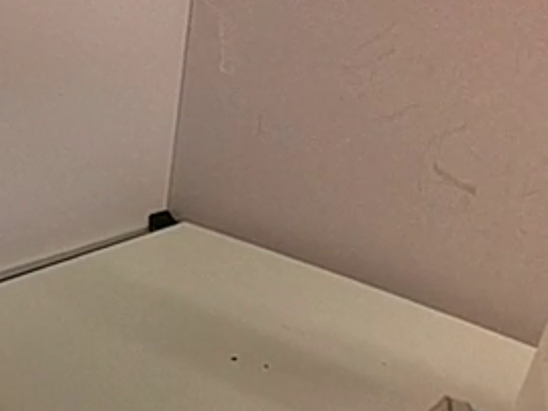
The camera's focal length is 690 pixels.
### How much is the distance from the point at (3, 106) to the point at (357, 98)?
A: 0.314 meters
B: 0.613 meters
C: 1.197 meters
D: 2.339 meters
A

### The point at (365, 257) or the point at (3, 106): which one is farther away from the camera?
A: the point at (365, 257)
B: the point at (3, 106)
A

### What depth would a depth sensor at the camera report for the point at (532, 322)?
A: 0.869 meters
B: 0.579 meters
B

